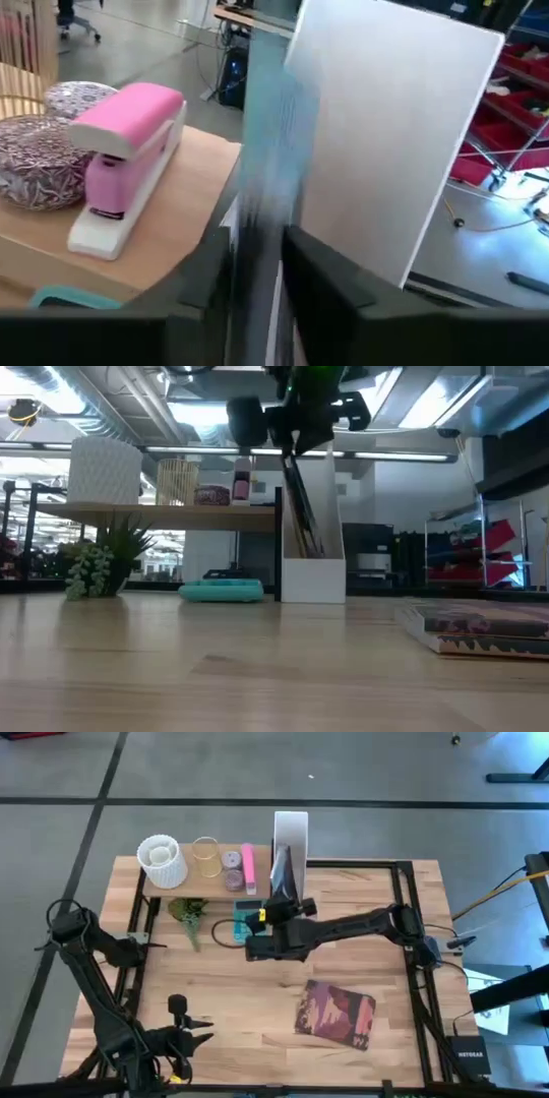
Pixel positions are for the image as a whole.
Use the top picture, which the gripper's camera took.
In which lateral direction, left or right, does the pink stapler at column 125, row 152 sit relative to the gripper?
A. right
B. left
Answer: B. left
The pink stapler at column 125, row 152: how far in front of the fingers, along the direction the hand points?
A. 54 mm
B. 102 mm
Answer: A. 54 mm
